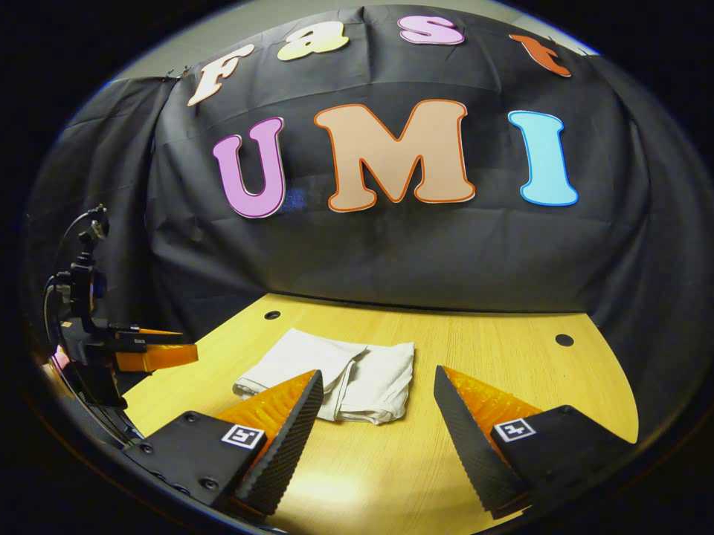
**delta depth the spot at pixel (449, 307) vs the spot at pixel (494, 419), in centimeters?**
56.9cm

**What is the depth value of the spot at pixel (438, 417), in centimeters?**
34.0cm

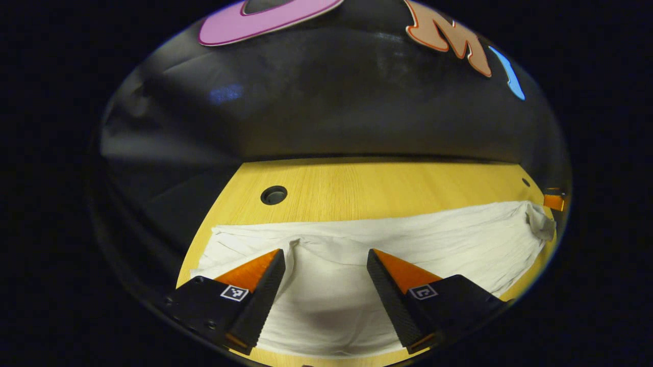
**What is the depth value of the spot at pixel (249, 266), in centimeters?**
11.0cm

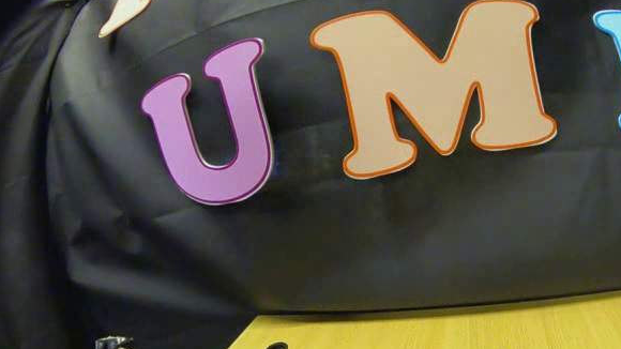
**What is the depth value of the spot at pixel (281, 313), in centimeters?**
76.7cm

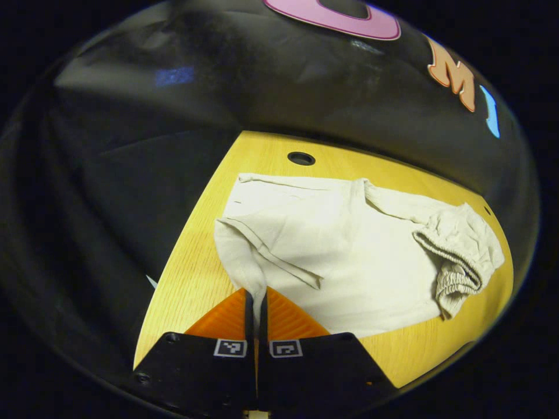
**What is the depth value of the spot at pixel (227, 95), in centimeters?**
31.3cm

